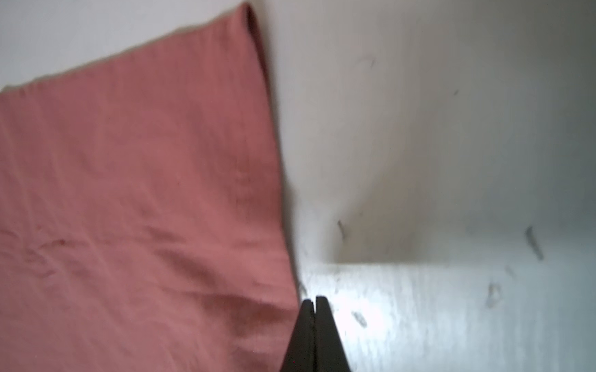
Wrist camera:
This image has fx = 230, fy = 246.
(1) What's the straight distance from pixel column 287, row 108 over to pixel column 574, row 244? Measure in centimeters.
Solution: 12.0 cm
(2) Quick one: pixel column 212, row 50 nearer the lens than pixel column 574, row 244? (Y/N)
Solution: N
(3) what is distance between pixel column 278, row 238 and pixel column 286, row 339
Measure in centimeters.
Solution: 5.6 cm
